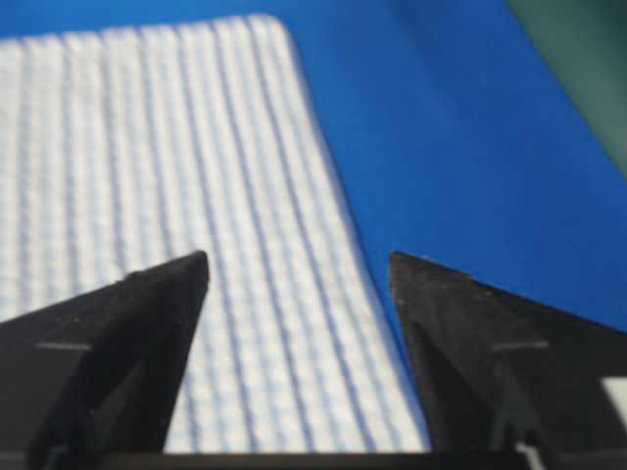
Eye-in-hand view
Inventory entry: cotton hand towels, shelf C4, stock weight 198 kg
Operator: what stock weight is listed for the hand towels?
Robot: The listed stock weight is 198 kg.
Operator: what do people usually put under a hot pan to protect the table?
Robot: A trivet
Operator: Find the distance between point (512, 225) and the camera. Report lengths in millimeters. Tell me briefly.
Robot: Point (512, 225) sits about 372 mm away.
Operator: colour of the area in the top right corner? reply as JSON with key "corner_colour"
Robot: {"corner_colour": "green"}
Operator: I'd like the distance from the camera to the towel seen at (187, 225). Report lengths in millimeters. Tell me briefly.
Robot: It's roughly 374 mm from the lens.
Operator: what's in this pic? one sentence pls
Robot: A close view from a gripper with two dark fingers over a striped cloth lying on a plain surface, with a differently coloured strip in the top right corner.
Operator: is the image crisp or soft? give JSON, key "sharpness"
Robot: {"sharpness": "soft and slightly blurry"}
